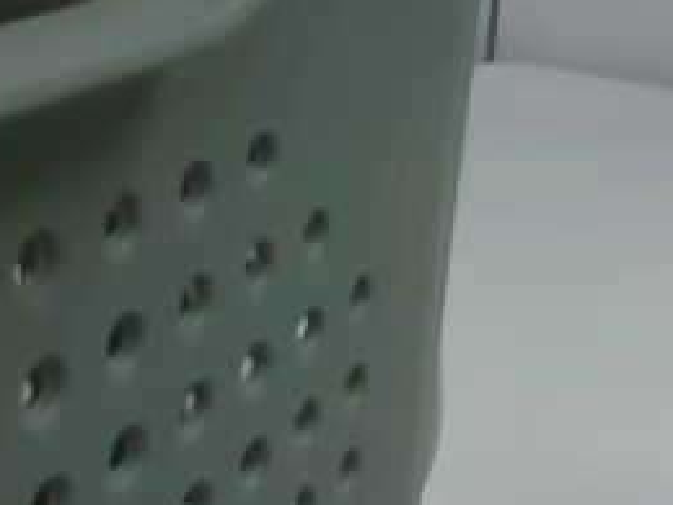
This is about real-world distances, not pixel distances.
Measured point to point, the spot at pixel (480, 426) and the spot at pixel (242, 138) are 27.3 cm apart.
Straight-line distance, the spot at pixel (293, 493) to the spot at pixel (71, 330): 4.7 cm.
From the spot at pixel (640, 423) to the spot at pixel (257, 312) it is 27.4 cm.
Along the camera's viewing axis, the spot at pixel (242, 138) is 13.2 cm out.
From the viewpoint of this photo, the spot at pixel (293, 493) is 15.7 cm away.
Comparing how far the spot at pixel (640, 423) and the spot at pixel (420, 446) are from the camera, the farther is the spot at pixel (640, 423).
The camera sees the spot at pixel (71, 330) at a depth of 11.7 cm.
